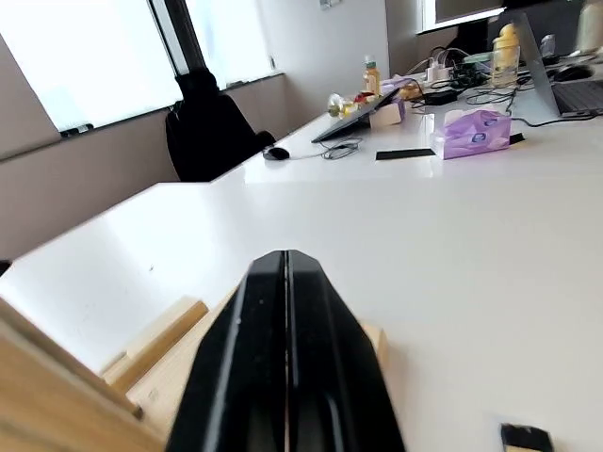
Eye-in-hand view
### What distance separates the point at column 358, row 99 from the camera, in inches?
47.1 in

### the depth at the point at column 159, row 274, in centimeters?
47.5 cm

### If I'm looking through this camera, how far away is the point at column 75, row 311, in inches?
17.4 in

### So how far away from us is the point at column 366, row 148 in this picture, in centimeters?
78.1 cm

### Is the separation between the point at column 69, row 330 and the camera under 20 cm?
No

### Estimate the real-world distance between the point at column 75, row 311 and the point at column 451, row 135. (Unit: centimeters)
73.5 cm

